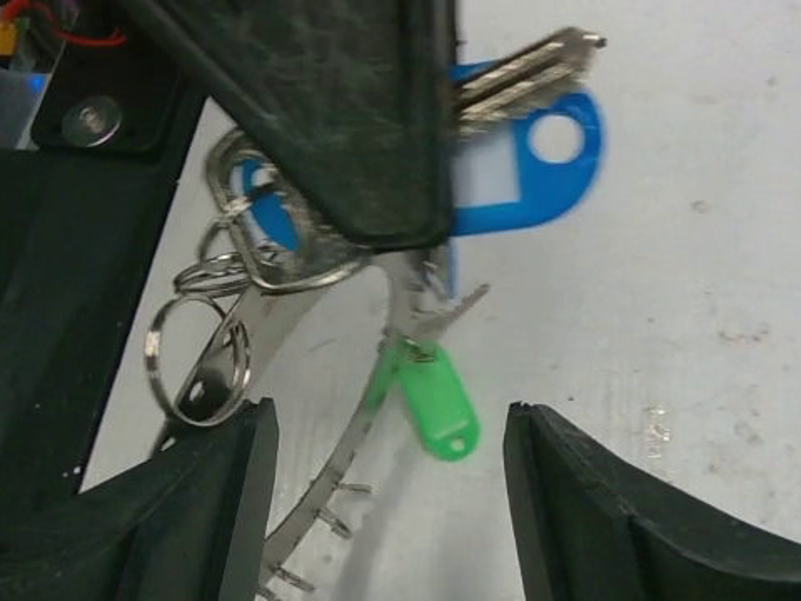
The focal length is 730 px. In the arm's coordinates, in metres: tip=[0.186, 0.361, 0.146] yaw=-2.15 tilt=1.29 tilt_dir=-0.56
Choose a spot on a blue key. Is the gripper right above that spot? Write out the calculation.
Blue key: at (576, 176)
Spot straight below the gripper: (387, 421)
Gap right in the picture ≈ 0.031 m
Gap up in the picture ≈ 0.011 m
Picture right, in the arm's axes = (cos(yaw), sin(yaw)) = (cos(-2.15), sin(-2.15)) = (-0.547, -0.837)
Picture up, in the arm's axes = (-sin(yaw), cos(yaw)) = (0.837, -0.547)
Move = gap right * picture right + gap up * picture up = 0.031 * (-0.547, -0.837) + 0.011 * (0.837, -0.547) = (-0.008, -0.032) m
New position = tip + move = (0.186, 0.361) + (-0.008, -0.032) = (0.178, 0.329) m
Distance to move = sqrt((-0.008)^2 + (-0.032)^2) = 0.033 m
Lined up (within 0.02 m)? 0.033 >= 0.02, so no
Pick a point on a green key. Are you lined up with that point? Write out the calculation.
Green key: at (433, 404)
Spot straight below the gripper: (387, 421)
Gap right in the picture ≈ 0.004 m
Gap up in the picture ≈ 0.043 m
Picture right, in the arm's axes = (cos(yaw), sin(yaw)) = (cos(-2.15), sin(-2.15)) = (-0.547, -0.837)
Picture up, in the arm's axes = (-sin(yaw), cos(yaw)) = (0.837, -0.547)
Move = gap right * picture right + gap up * picture up = 0.004 * (-0.547, -0.837) + 0.043 * (0.837, -0.547) = (0.034, -0.027) m
New position = tip + move = (0.186, 0.361) + (0.034, -0.027) = (0.220, 0.334) m
Distance to move = sqrt(0.034^2 + (-0.027)^2) = 0.043 m
Lined up (within 0.02 m)? 0.043 >= 0.02, so no
